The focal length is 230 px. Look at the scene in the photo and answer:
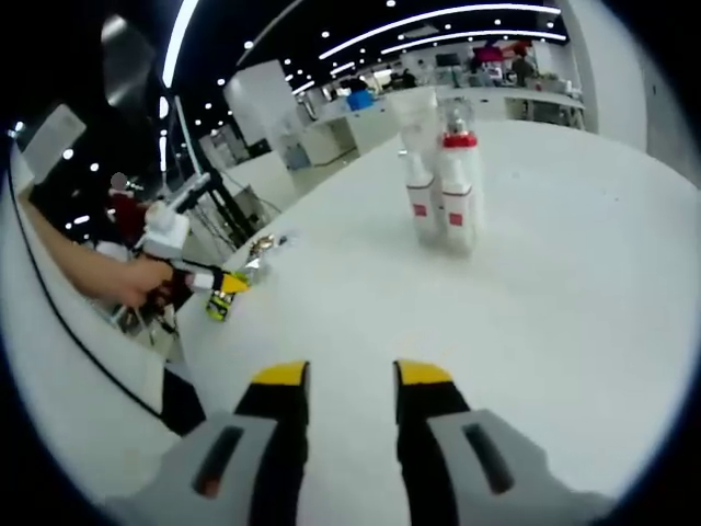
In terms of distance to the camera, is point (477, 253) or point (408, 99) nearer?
point (408, 99)

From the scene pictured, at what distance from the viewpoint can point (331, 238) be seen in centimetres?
38.1

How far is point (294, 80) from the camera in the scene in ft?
13.059

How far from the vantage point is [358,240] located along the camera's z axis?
13.76 inches

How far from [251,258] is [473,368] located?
42.0 centimetres

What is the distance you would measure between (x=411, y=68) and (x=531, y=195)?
5.712 metres

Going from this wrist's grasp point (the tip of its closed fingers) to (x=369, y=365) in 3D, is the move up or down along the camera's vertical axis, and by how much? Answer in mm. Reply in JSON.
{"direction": "down", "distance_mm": 42}

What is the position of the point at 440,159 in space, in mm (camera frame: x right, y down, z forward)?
(89, -101, 202)

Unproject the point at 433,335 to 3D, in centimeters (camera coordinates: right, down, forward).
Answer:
(7.5, 7.0, 19.6)

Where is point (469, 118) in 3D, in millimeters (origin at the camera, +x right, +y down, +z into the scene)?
(122, -147, 183)

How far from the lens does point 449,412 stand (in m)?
0.063

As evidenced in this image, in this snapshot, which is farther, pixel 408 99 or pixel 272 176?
pixel 272 176

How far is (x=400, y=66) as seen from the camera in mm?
3842

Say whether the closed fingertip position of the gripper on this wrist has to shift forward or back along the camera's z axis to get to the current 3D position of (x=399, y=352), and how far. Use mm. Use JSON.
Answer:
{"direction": "forward", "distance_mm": 68}

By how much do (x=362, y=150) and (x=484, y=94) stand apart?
184.8 cm

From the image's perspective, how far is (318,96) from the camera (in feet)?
14.408

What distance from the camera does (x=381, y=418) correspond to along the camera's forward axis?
155 mm

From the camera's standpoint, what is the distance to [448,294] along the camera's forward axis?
22.2 cm

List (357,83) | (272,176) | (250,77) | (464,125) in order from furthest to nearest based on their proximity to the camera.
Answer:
(357,83)
(250,77)
(272,176)
(464,125)

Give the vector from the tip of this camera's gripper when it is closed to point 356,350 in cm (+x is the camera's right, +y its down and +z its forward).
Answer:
(-0.7, 3.3, 8.6)

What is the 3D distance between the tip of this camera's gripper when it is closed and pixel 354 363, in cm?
8.7

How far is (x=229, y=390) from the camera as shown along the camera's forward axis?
215 millimetres

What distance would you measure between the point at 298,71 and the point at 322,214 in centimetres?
563.8

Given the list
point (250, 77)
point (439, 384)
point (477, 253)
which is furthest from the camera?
point (250, 77)

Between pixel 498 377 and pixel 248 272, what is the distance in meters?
0.408

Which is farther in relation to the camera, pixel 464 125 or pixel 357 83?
pixel 357 83

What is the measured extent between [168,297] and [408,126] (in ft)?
1.360
